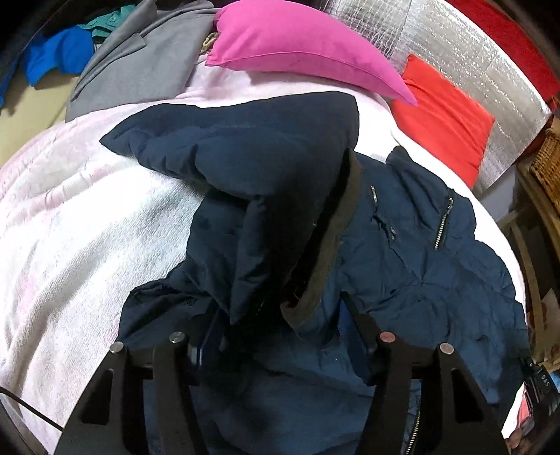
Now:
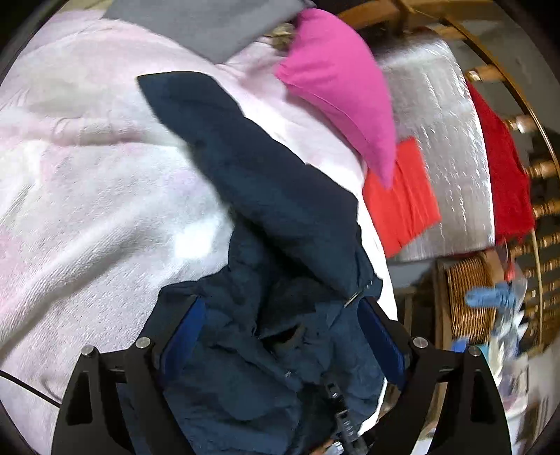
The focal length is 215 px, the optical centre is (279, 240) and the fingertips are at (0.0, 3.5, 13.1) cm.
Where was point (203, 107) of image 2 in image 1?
[150, 123]
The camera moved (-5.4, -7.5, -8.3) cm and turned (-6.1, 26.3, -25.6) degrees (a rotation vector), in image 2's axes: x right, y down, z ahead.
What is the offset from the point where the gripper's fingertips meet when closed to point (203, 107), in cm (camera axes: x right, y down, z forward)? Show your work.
Match in image 1: (150, 123)
Lens distortion: too large to triangulate
Depth ~ 17.0 cm
Right of the camera ~ -7.4 cm
Down from the camera ~ -12.8 cm
Offset = (right, down, depth) - fingertips = (-7.4, -12.8, 17.0) - (0.0, 3.5, 13.1) = (-7.4, -16.3, 3.9) cm
Would closing now pinch that exact spot? no
